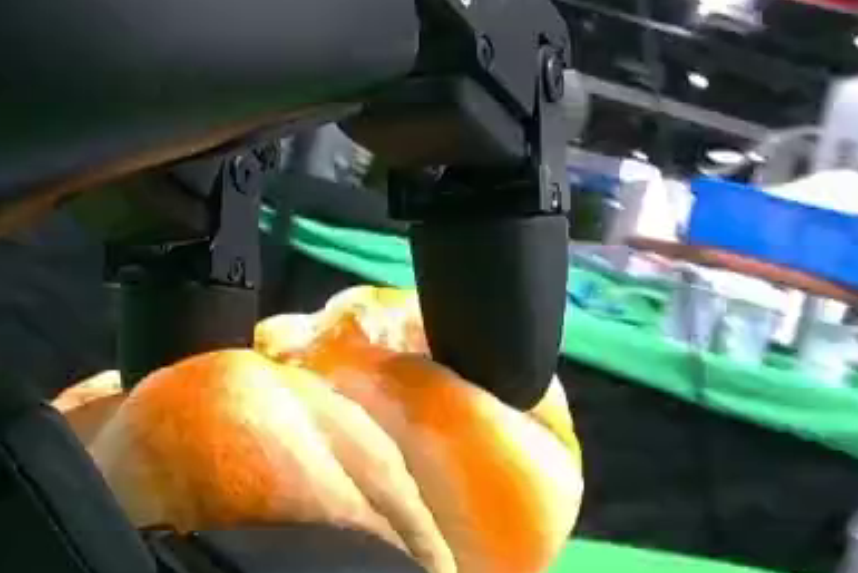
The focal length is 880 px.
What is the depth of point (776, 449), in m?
0.82
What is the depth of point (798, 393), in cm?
80.9
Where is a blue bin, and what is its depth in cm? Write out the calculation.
Pixel: (852, 250)
Edge pixels: (793, 265), (809, 205)
Apparent size = sqrt((809 - 793)^2 + (265 - 205)^2) = 62 px
Real size: about 6.2 cm
Depth = focal length * real size / apparent size = 880 * 6.2 / 62 = 88.0 cm
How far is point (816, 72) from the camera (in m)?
5.08
